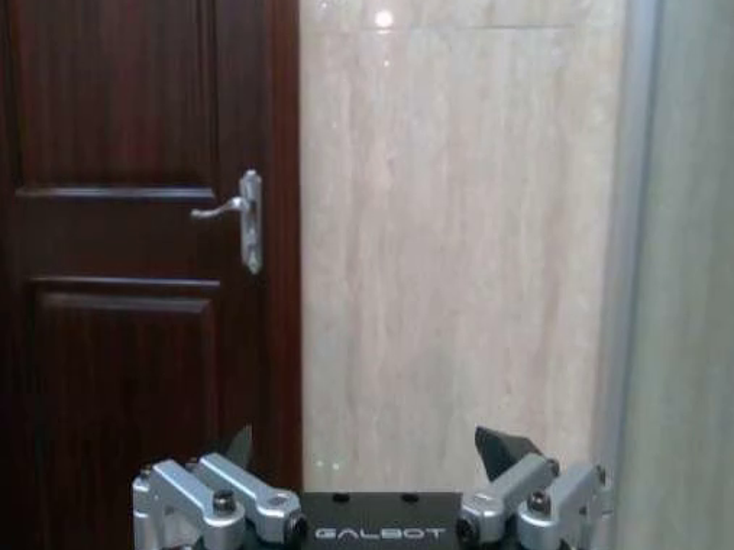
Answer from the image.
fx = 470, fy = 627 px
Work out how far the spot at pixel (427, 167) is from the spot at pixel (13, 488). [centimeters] 106.0 cm
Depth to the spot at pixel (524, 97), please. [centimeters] 75.9 cm
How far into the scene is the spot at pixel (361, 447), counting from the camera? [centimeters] 84.6 cm
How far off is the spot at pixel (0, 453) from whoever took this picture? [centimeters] 101.1 cm
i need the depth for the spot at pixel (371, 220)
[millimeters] 796 mm
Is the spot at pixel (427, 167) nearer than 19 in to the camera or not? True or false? false
